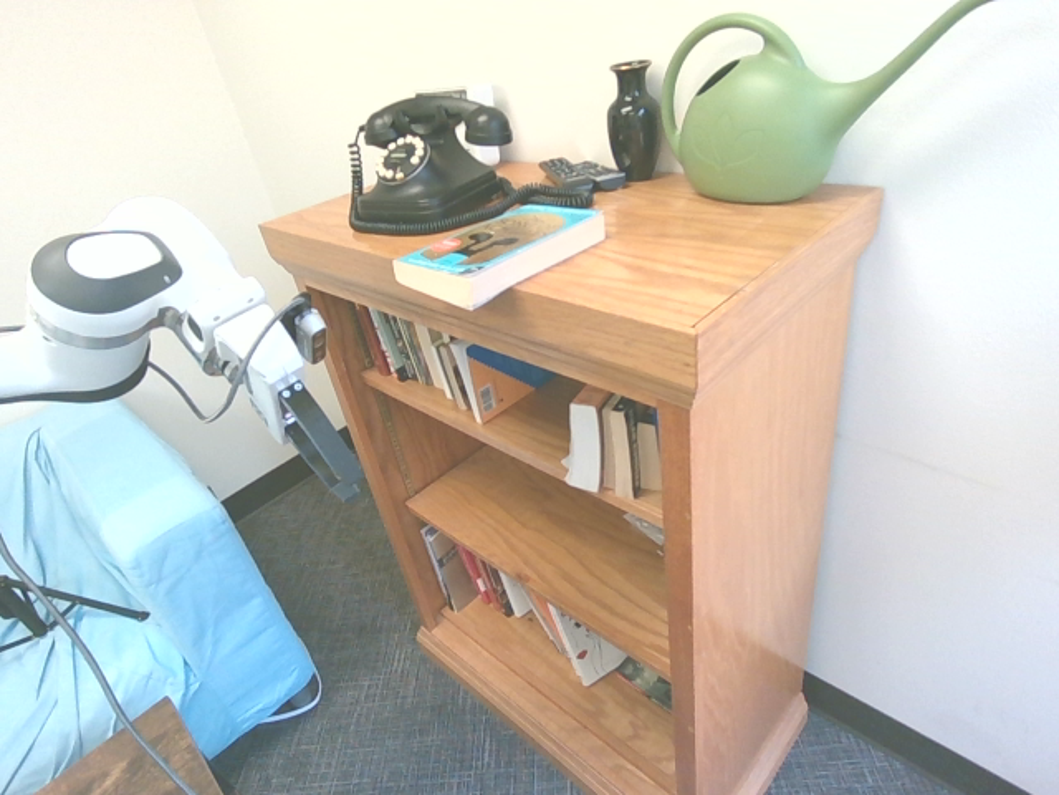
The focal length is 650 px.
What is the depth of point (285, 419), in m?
0.669
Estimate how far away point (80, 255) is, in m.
0.547
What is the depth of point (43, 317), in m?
0.557
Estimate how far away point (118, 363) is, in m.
0.610
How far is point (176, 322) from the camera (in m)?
0.620
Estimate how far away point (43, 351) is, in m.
0.589
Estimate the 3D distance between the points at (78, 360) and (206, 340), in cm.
11.8
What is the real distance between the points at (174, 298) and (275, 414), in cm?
13.9
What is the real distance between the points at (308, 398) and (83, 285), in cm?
20.1
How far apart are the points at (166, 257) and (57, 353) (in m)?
0.130
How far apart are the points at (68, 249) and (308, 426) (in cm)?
24.5
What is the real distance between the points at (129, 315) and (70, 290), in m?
0.047
